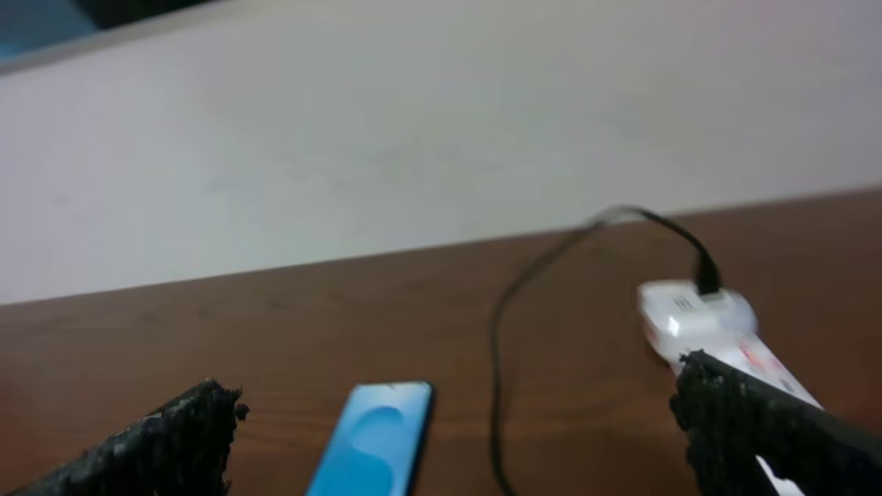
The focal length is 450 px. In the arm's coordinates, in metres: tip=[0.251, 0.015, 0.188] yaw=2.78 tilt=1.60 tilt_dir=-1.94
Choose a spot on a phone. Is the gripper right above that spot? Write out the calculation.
Phone: at (375, 445)
Going straight down, the gripper lands: below the picture
Error right in the picture ≈ -0.082 m
Error up in the picture ≈ 0.169 m
Picture right, in the arm's axes = (cos(yaw), sin(yaw)) = (cos(2.78), sin(2.78)) = (-0.935, 0.354)
Picture up, in the arm's axes = (-sin(yaw), cos(yaw)) = (-0.354, -0.935)
Move = error right × picture right + error up × picture up = -0.082 × (-0.935, 0.354) + 0.169 × (-0.354, -0.935) = (0.017, -0.187) m
Goal = tip + move = (0.251, 0.015) + (0.017, -0.187) = (0.268, -0.172) m
Distance to move = √(0.017² + (-0.187)²) = 0.188 m
Lined up (within 0.02 m)? 0.188 ≥ 0.02, so no
